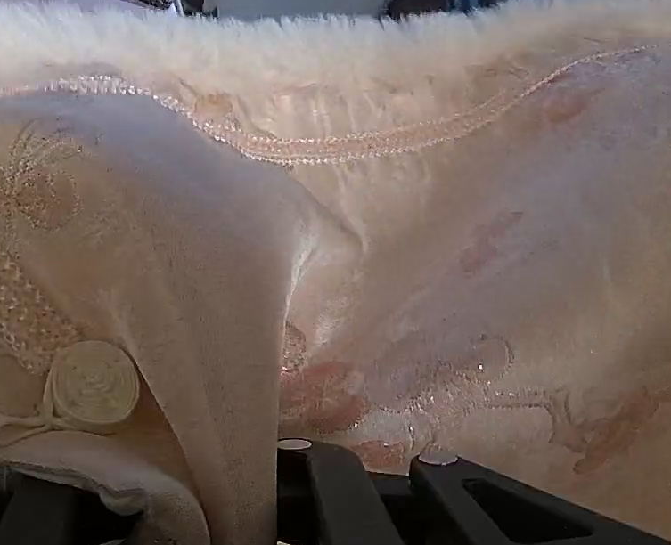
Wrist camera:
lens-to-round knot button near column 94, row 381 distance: 0.091 meters
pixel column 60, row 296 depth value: 0.092 meters
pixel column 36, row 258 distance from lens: 0.091 meters
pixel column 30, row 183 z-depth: 0.090 meters
